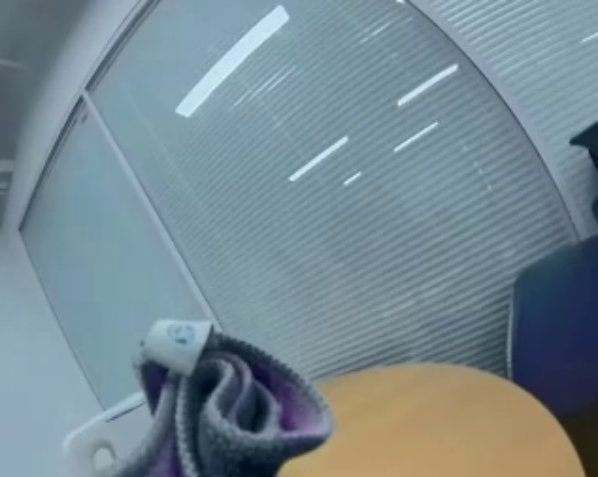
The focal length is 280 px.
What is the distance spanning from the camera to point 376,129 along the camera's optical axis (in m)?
0.82

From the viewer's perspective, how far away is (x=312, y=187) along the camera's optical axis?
87.0cm

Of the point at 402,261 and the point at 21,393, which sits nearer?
the point at 402,261

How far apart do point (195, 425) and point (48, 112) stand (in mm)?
1993

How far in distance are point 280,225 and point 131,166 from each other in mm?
698

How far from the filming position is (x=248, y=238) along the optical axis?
929mm

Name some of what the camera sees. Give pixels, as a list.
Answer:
- bunched purple-grey cloth (219, 455)

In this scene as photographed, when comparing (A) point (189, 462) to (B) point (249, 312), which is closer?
(A) point (189, 462)

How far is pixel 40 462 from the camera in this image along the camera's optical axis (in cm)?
77.5

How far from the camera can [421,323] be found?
0.77 meters

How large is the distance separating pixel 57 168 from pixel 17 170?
55.7cm

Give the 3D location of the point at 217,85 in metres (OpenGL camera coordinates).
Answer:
(-0.245, 0.535, -0.961)

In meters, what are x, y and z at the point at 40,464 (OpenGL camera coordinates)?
(-1.343, -1.147, -0.769)

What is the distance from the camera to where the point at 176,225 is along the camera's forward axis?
39.85 inches

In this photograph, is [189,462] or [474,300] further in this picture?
[474,300]

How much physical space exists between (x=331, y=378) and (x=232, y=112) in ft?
2.97

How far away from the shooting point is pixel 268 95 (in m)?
0.91

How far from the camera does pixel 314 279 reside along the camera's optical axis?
0.86 meters
